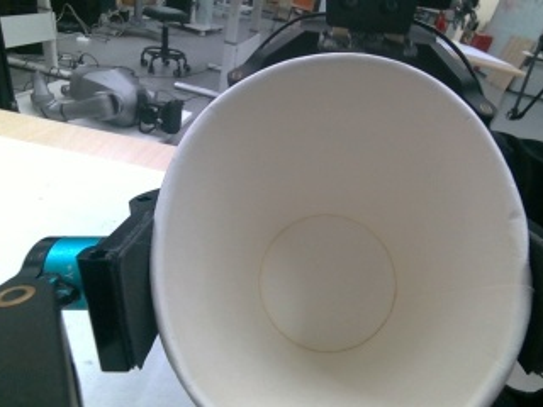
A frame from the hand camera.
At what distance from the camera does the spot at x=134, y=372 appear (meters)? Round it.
about 0.26 metres
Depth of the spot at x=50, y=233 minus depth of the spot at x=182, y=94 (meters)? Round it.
about -2.27 metres
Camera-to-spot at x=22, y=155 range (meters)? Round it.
about 0.46 metres
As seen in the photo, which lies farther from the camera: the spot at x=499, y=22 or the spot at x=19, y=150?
the spot at x=499, y=22
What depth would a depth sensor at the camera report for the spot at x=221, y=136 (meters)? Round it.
about 0.09 metres
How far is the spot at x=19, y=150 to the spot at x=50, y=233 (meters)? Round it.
about 0.18 metres
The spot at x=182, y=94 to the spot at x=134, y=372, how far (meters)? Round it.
about 2.59 metres
